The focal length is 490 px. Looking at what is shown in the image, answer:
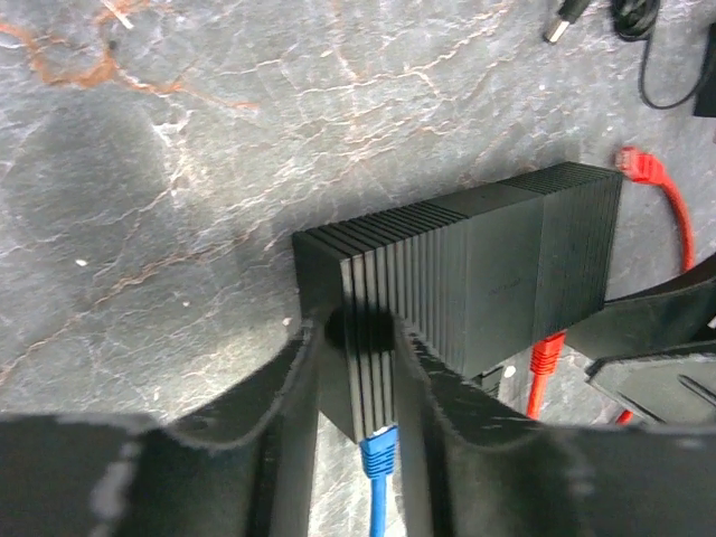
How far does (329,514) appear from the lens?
201 mm

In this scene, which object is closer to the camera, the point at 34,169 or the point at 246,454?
the point at 246,454

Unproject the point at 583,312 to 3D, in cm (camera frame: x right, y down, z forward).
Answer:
(10.1, 2.0, 21.5)

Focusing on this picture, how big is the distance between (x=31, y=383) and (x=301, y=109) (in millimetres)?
102

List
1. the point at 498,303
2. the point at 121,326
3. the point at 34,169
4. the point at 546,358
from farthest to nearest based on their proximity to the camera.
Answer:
1. the point at 546,358
2. the point at 498,303
3. the point at 121,326
4. the point at 34,169

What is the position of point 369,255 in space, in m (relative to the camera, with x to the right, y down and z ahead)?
(0.003, -0.004, 0.138)

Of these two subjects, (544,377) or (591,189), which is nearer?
(591,189)

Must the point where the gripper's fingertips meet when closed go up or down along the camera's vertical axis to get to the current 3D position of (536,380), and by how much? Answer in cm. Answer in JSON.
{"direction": "down", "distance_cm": 3.9}

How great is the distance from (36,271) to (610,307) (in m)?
0.243

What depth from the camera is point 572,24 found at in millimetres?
194

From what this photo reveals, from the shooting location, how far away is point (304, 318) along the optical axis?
0.159m

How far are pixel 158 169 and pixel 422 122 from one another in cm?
8.8

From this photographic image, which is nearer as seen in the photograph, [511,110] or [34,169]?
[34,169]

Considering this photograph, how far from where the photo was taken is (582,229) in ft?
0.640

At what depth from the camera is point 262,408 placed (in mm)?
83

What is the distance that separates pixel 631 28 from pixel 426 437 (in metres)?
0.211

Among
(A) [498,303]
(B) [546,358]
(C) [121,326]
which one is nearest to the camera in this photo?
(C) [121,326]

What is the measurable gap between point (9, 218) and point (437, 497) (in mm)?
109

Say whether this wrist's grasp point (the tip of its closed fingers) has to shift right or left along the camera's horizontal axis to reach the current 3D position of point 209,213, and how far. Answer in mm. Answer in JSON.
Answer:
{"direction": "left", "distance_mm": 41}

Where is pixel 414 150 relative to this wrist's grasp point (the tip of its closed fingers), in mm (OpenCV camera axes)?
(20, -60, 19)

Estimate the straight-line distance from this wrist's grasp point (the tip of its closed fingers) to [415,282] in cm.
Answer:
2.3

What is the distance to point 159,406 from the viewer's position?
0.144 m

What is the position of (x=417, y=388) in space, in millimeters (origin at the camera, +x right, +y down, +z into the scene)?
(11, 23, 93)

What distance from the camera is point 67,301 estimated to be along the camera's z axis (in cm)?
12.2

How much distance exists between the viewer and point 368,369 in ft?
0.492

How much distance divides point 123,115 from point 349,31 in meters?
0.068

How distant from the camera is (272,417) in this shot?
78 millimetres
